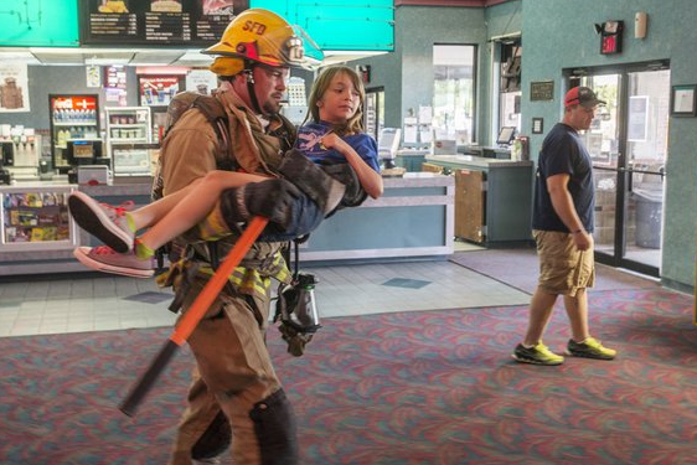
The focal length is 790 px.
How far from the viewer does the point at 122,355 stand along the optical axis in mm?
4946

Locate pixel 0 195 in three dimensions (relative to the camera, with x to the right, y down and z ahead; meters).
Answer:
(-3.12, -0.33, 6.88)

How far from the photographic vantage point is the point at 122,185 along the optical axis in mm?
7319

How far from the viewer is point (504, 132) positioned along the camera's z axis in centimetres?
1096

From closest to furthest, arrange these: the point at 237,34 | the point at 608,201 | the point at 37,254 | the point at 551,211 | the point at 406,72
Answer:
the point at 237,34
the point at 551,211
the point at 37,254
the point at 608,201
the point at 406,72

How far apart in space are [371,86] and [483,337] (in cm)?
898

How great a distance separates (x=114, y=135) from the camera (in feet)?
38.3

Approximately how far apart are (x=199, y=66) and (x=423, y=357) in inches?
320

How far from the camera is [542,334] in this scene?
17.3 ft

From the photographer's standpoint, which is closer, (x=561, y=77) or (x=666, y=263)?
(x=666, y=263)

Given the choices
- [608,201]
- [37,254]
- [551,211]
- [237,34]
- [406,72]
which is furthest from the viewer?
[406,72]

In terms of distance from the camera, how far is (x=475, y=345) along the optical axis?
5.28 meters

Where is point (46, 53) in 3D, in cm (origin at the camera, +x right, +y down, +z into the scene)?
(-351, -208, 892)

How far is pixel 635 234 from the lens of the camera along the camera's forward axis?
8.05m

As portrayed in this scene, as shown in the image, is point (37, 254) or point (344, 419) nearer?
point (344, 419)

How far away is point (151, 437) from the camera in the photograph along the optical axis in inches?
145

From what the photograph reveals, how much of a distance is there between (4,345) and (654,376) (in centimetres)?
409

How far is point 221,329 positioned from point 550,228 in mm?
2944

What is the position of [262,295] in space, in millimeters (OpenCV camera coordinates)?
(-273, 200, 2475)

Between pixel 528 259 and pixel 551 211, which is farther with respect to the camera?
pixel 528 259

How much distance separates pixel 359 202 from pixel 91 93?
1468 cm

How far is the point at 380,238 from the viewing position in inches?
315

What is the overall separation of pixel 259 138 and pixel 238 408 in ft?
2.69
